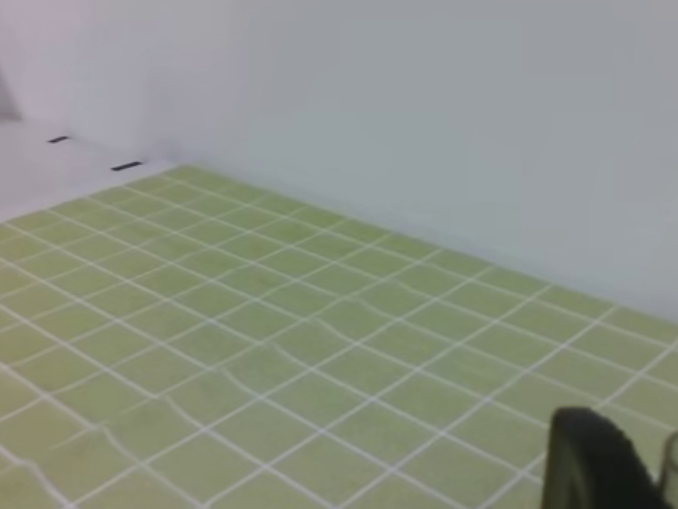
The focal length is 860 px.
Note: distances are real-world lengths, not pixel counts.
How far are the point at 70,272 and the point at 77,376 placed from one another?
15.7 cm

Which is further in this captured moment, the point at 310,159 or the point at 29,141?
the point at 29,141

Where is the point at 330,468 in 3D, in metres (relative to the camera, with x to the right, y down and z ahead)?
(-0.004, 0.103, 0.412)

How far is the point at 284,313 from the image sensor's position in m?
0.563

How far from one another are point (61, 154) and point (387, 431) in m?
0.647

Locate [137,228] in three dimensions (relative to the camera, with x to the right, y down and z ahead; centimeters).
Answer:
(-16.6, -2.2, 71.2)

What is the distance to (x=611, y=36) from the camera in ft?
1.722

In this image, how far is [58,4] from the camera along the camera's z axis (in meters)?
0.957

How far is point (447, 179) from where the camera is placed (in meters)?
0.648

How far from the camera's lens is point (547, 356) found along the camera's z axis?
50.5 cm

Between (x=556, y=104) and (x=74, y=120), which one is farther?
(x=74, y=120)

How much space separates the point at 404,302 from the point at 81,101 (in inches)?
22.50

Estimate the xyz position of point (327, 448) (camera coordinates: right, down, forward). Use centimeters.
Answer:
(-0.6, 9.7, 42.7)

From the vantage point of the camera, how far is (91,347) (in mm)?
525

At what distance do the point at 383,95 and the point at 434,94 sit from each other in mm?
49

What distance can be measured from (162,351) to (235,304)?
72 mm

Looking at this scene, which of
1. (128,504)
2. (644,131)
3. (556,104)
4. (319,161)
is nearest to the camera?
(128,504)

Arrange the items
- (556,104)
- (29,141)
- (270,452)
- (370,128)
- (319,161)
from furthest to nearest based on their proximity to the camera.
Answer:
(29,141), (319,161), (370,128), (556,104), (270,452)

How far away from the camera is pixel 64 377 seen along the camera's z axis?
1.624 feet

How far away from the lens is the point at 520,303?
570 mm

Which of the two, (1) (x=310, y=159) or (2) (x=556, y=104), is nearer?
(2) (x=556, y=104)

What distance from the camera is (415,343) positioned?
0.523 m

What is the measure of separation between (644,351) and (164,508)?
0.291m
